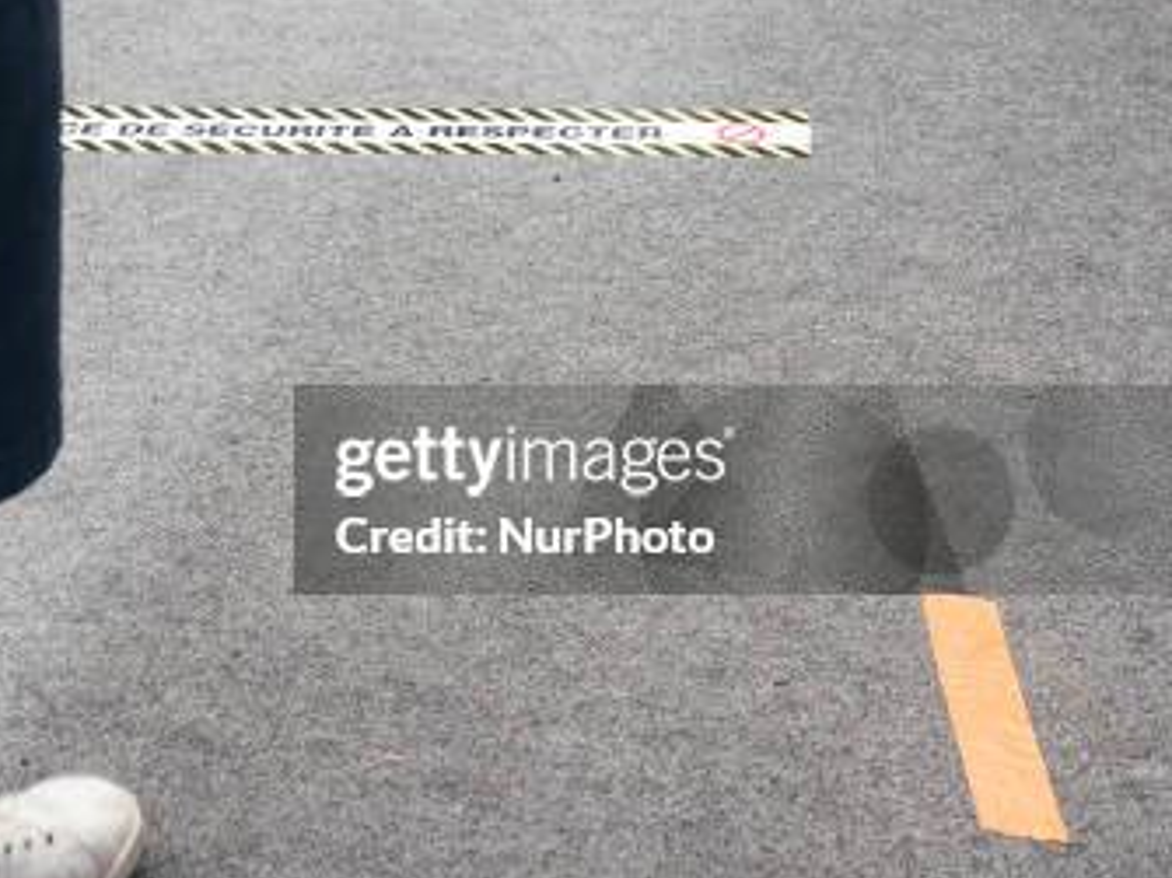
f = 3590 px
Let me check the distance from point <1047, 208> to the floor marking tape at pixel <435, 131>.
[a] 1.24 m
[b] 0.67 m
b

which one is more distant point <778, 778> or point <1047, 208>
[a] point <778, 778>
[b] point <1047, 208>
b

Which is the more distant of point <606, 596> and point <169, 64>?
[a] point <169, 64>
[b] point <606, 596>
a

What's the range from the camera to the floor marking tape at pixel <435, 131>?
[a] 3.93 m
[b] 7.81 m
a

